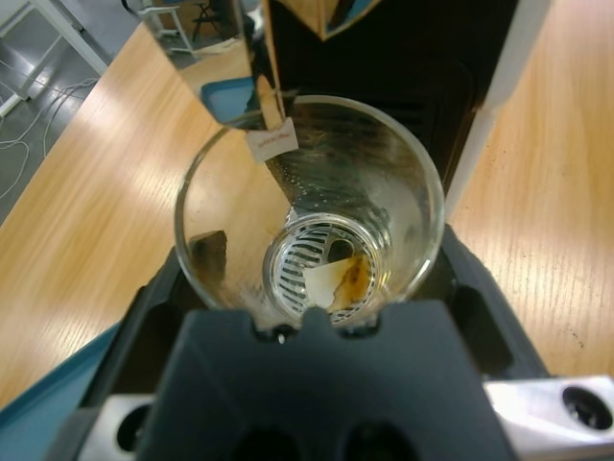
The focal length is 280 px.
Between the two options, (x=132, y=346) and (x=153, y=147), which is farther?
(x=153, y=147)

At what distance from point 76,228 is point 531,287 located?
0.356 metres

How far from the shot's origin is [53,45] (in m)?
2.025

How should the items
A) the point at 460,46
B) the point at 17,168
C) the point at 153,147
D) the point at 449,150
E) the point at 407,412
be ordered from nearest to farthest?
the point at 407,412 < the point at 460,46 < the point at 449,150 < the point at 153,147 < the point at 17,168

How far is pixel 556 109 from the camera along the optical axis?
0.189 m

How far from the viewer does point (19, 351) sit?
226 millimetres

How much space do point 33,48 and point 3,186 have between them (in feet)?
4.292

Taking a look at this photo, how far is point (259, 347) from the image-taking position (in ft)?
0.167

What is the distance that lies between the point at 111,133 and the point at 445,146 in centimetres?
33.9

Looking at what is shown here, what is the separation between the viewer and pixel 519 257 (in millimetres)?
163

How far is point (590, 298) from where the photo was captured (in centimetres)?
14.8

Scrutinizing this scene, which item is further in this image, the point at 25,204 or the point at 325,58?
the point at 25,204

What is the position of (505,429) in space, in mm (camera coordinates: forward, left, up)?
(40, -27, -26)

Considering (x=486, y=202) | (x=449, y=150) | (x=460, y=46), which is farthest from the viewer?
(x=486, y=202)

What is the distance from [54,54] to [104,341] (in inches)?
117.77

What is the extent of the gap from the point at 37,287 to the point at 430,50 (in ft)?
1.092

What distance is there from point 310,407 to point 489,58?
8.0cm

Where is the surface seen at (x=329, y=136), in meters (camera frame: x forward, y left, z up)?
(0.100, -0.006, 0.039)

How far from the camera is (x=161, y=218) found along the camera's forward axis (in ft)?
0.783

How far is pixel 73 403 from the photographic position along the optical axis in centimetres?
19.6

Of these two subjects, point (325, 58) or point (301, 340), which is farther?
point (325, 58)

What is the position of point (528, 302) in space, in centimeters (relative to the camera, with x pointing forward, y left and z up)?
(15.5, -11.7, -2.9)

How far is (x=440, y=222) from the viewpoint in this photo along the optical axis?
81 millimetres
